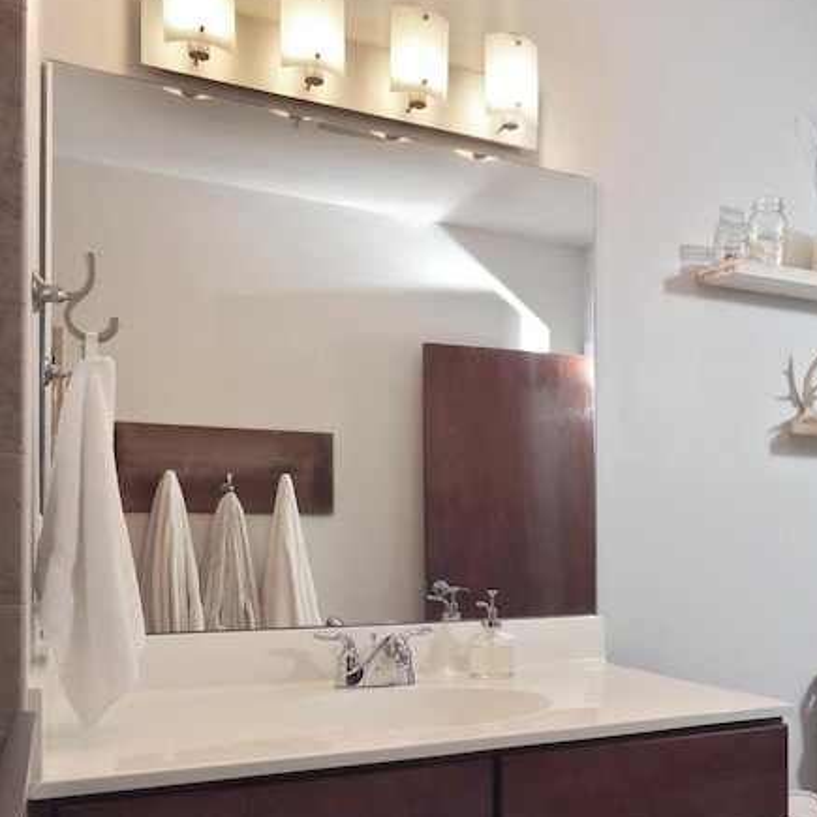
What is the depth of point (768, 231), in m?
2.324
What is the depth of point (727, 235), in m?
2.279
